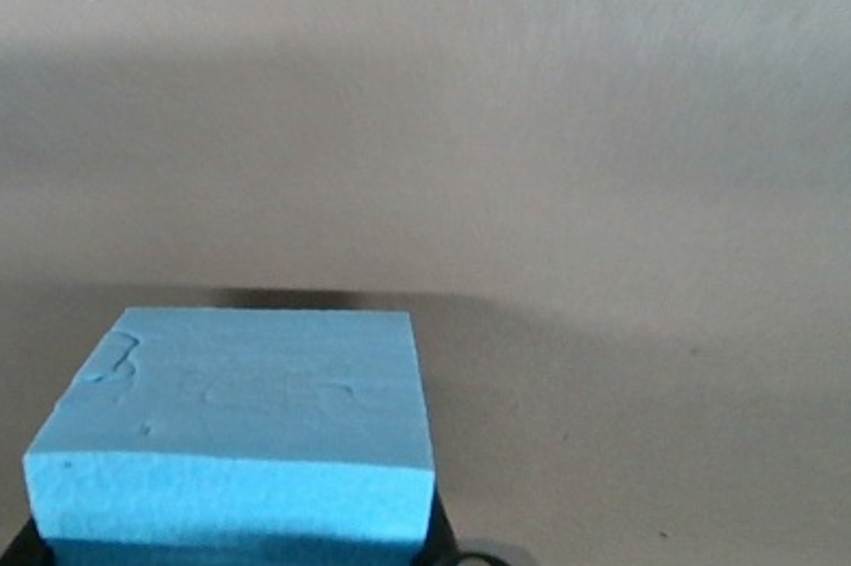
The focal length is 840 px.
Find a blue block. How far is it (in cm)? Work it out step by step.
Location: (233, 478)
Edges: (33, 510), (429, 510)
Apparent size = 429 − 33 = 396 px
True size ≈ 5.9 cm
Depth = focal length × true size / apparent size = 840 × 5.9 / 396 = 12.5 cm
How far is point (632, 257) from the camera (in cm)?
18.9
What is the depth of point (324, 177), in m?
0.19
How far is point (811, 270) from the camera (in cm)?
18.5
